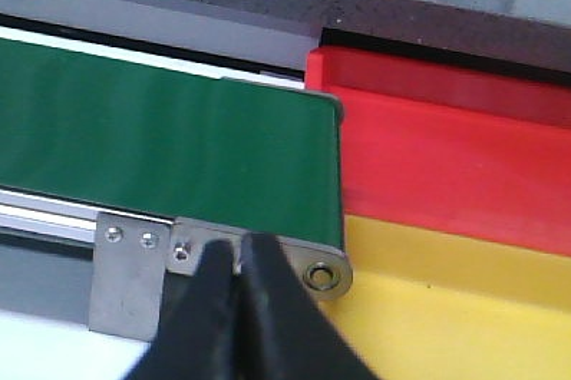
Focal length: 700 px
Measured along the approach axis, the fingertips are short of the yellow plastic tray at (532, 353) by 20 cm.
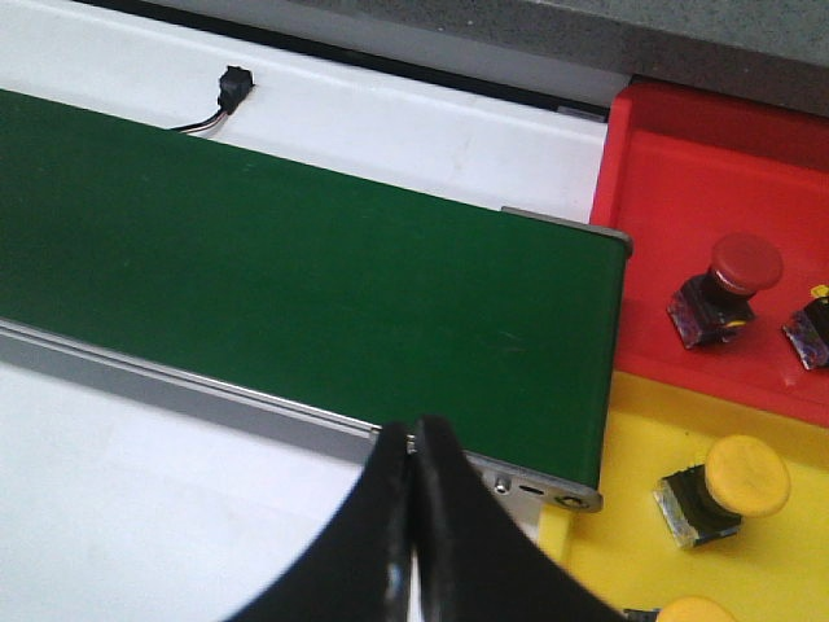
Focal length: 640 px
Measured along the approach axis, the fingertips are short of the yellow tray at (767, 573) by 17 cm.
